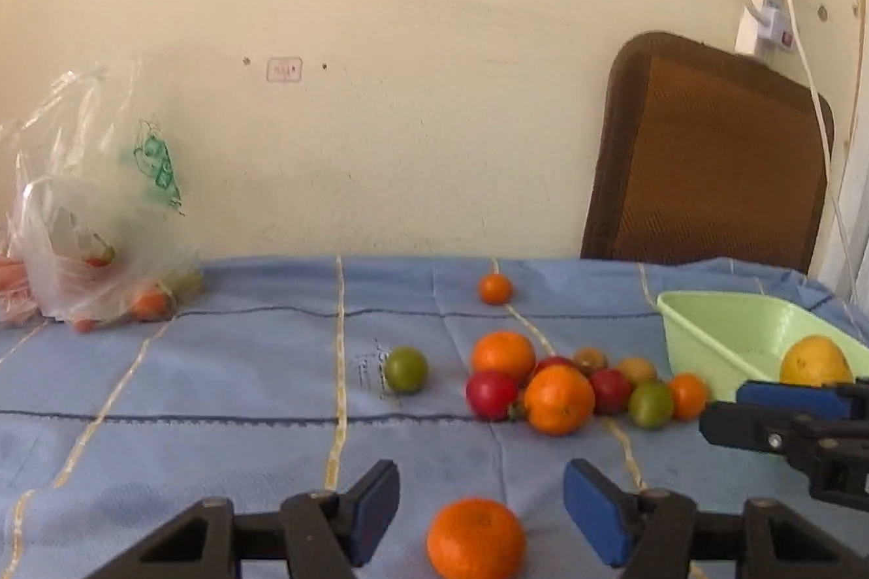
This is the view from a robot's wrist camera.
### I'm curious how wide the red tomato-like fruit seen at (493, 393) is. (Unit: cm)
About 3.0 centimeters

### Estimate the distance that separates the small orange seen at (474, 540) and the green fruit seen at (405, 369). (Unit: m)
About 0.142 meters

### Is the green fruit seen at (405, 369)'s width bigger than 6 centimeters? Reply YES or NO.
NO

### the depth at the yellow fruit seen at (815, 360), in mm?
About 278 millimeters

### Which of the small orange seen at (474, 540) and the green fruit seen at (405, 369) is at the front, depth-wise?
The small orange

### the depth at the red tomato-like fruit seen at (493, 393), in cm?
About 27.4 centimeters

